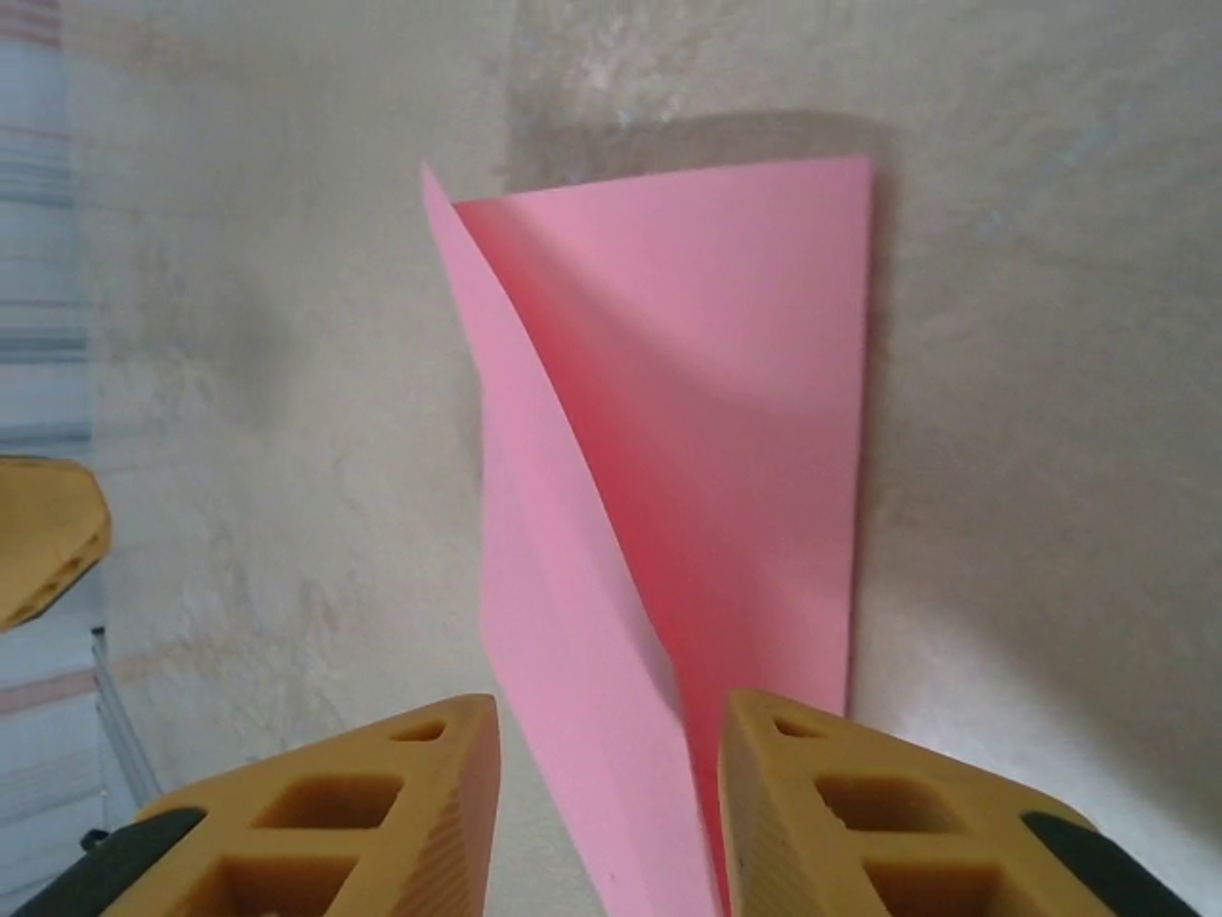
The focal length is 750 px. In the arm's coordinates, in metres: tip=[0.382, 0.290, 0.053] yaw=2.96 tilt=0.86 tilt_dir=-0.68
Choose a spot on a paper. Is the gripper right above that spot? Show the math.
Paper: at (663, 323)
Going straight down, the gripper lands at: (786, 647)
Offset right in the image: about -0.024 m
Offset up in the image: about 0.054 m
Image right, in the arm's axes = (cos(yaw), sin(yaw)) = (cos(2.96), sin(2.96)) = (-0.984, 0.181)
Image up, in the arm's axes = (-sin(yaw), cos(yaw)) = (-0.181, -0.984)
Move = offset right * image right + offset up * image up = -0.024 * (-0.984, 0.181) + 0.054 * (-0.181, -0.984) = (0.014, -0.057) m
New position = tip + move = (0.382, 0.290) + (0.014, -0.057) = (0.396, 0.233) m
Distance to move = sqrt(0.014^2 + (-0.057)^2) = 0.059 m
Lined up (within 0.02 m)? 0.059 >= 0.02, so no
